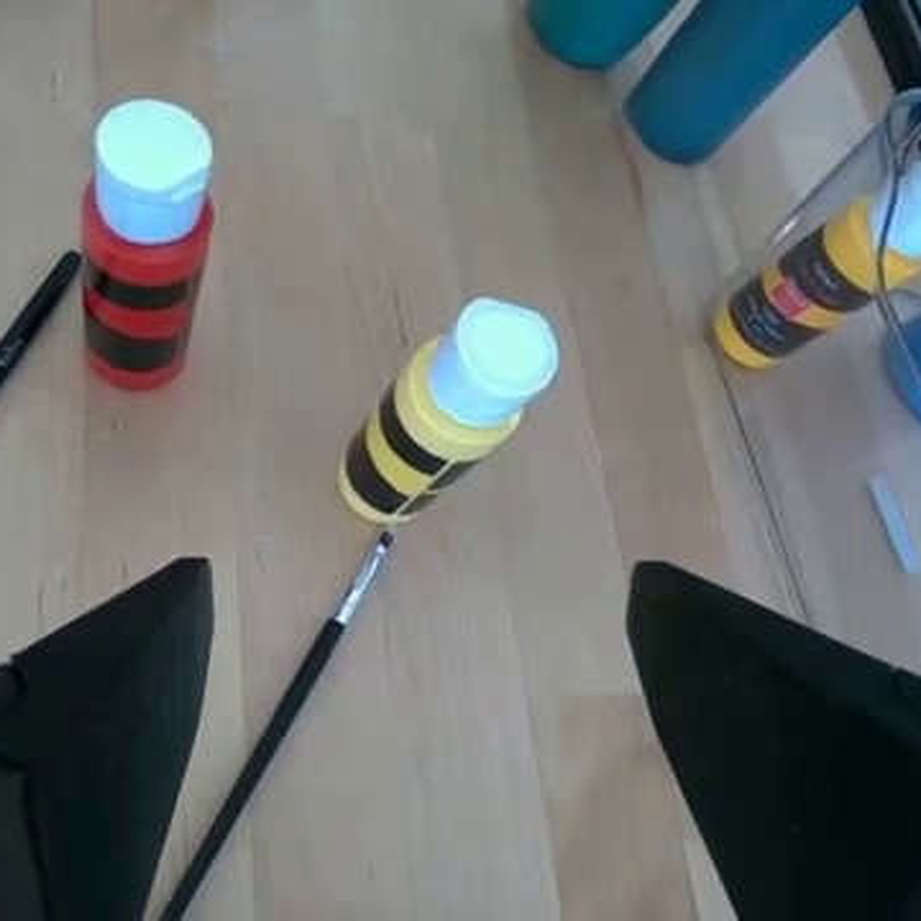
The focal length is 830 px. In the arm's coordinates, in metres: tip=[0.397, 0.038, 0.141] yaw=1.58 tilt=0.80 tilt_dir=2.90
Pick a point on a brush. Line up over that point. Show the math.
Brush: pixel (292, 704)
Going straight down, the gripper lands at: (259, 718)
Error right in the image ≈ 0.009 m
Error up in the image ≈ 0.004 m
Image right, in the arm's axes = (cos(yaw), sin(yaw)) = (cos(1.58), sin(1.58)) = (-0.009, 1.000)
Image up, in the arm's axes = (-sin(yaw), cos(yaw)) = (-1.000, -0.009)
Move = error right · image right + error up · image up = 0.009 · (-0.009, 1.000) + 0.004 · (-1.000, -0.009) = (-0.004, 0.009) m
Goal = tip + move = (0.397, 0.038) + (-0.004, 0.009) = (0.393, 0.047) m
Distance to move = √((-0.004)² + 0.009²) = 0.010 m
Lined up before the move (within 0.02 m)? 0.010 < 0.02, so yes
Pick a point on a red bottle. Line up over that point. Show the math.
Red bottle: pixel (147, 244)
Going straight down, the gripper lands at: (259, 718)
Error right in the image ≈ -0.045 m
Error up in the image ≈ 0.102 m
Image right, in the arm's axes = (cos(yaw), sin(yaw)) = (cos(1.58), sin(1.58)) = (-0.009, 1.000)
Image up, in the arm's axes = (-sin(yaw), cos(yaw)) = (-1.000, -0.009)
Move = error right · image right + error up · image up = -0.045 · (-0.009, 1.000) + 0.102 · (-1.000, -0.009) = (-0.102, -0.046) m
Goal = tip + move = (0.397, 0.038) + (-0.102, -0.046) = (0.295, -0.008) m
Distance to move = √((-0.102)² + (-0.046)²) = 0.112 m
Lined up before the move (within 0.02 m)? 0.112 ≥ 0.02, so no
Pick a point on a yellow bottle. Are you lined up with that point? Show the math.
Yellow bottle: pixel (451, 408)
Going straight down, the gripper lands at: (259, 718)
Error right in the image ≈ 0.034 m
Error up in the image ≈ 0.068 m
Image right, in the arm's axes = (cos(yaw), sin(yaw)) = (cos(1.58), sin(1.58)) = (-0.009, 1.000)
Image up, in the arm's axes = (-sin(yaw), cos(yaw)) = (-1.000, -0.009)
Move = error right · image right + error up · image up = 0.034 · (-0.009, 1.000) + 0.068 · (-1.000, -0.009) = (-0.068, 0.033) m
Goal = tip + move = (0.397, 0.038) + (-0.068, 0.033) = (0.329, 0.071) m
Distance to move = √((-0.068)² + 0.033²) = 0.076 m
Lined up (within 0.02 m)? 0.076 ≥ 0.02, so no
